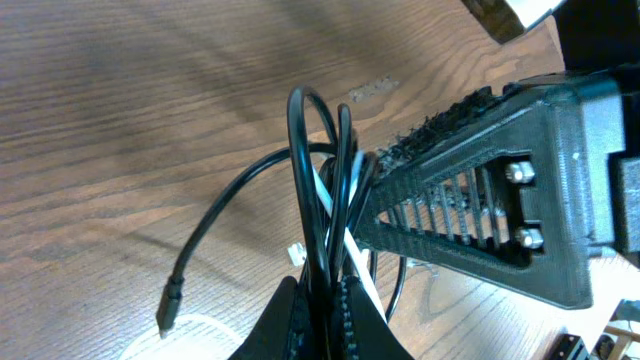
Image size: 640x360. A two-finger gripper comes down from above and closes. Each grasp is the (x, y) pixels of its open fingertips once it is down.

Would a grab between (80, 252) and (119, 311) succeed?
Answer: No

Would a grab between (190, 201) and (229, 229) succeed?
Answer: Yes

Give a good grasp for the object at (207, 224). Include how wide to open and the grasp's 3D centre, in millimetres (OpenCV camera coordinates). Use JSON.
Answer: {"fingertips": [[189, 210], [222, 231]], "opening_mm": 31, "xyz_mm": [-96, 34, 268]}

